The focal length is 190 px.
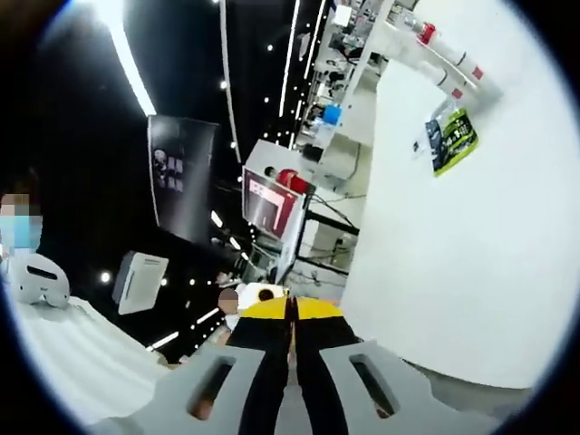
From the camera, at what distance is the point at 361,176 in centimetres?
315.5

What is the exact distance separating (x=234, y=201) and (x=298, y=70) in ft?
14.045

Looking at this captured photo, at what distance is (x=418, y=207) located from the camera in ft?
0.985

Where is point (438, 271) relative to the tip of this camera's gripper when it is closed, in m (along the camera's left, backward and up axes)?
(-0.189, -0.070, -0.023)

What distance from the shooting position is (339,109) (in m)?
2.725

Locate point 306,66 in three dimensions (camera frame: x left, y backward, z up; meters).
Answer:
(-0.430, -4.354, 4.286)

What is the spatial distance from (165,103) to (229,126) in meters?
1.783

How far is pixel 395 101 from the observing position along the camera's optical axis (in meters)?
0.558

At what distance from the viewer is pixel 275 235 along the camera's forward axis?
2.953 feet

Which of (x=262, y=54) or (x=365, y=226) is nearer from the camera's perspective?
(x=365, y=226)

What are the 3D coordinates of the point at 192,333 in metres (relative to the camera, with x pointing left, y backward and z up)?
(2.919, -4.256, -3.528)

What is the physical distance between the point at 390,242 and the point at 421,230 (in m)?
0.099

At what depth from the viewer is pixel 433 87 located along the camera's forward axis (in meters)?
0.294

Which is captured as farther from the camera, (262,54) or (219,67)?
(262,54)

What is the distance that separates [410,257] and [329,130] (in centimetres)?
320.9

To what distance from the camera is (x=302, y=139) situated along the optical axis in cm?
513.9

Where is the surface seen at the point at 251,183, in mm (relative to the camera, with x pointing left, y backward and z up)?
(152, -702, 114)

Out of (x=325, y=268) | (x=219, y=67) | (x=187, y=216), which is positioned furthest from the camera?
(x=219, y=67)

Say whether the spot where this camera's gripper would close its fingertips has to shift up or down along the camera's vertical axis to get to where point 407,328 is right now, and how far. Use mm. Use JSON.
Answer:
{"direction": "down", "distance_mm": 109}

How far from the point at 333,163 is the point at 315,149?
1.455 ft

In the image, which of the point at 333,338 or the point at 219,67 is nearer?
the point at 333,338

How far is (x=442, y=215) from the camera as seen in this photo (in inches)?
8.92

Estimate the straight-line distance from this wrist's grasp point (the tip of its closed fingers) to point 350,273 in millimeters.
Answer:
414

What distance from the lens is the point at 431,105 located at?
0.305 metres

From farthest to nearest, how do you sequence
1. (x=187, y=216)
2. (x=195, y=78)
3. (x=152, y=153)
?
1. (x=195, y=78)
2. (x=187, y=216)
3. (x=152, y=153)

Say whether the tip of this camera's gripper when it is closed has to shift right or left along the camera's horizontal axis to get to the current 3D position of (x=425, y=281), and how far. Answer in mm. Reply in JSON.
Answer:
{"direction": "right", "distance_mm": 181}

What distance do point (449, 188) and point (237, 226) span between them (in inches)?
194.74
